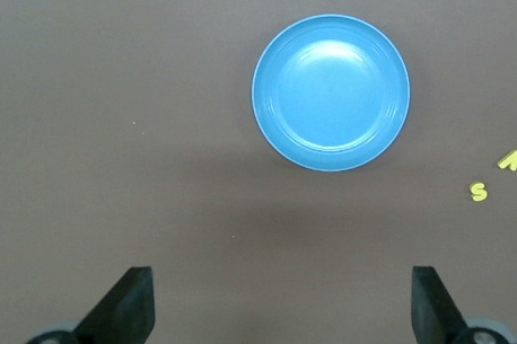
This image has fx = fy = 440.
On the wrist cam picture, the blue plate @ 332,94 is away from where the fingers aim, vertically, by 1.9 inches up.
Taken left-right from the claw, the blue plate @ 332,94 is located 1.4 inches to the right.
The axial distance from the jaws to the blue plate @ 332,94 is 16.0 inches.
